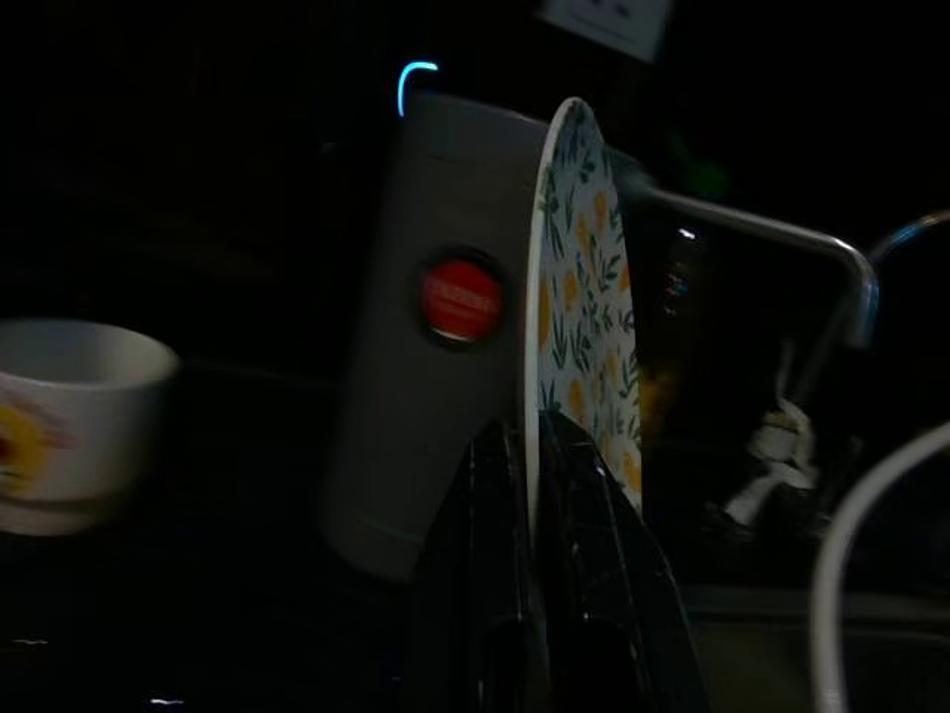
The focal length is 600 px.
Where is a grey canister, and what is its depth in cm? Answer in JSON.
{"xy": [432, 329], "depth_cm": 26.8}
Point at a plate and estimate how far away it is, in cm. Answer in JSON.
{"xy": [587, 297], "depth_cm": 19.2}
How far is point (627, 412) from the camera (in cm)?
22.9
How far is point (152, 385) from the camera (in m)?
0.275
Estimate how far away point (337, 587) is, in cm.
30.0
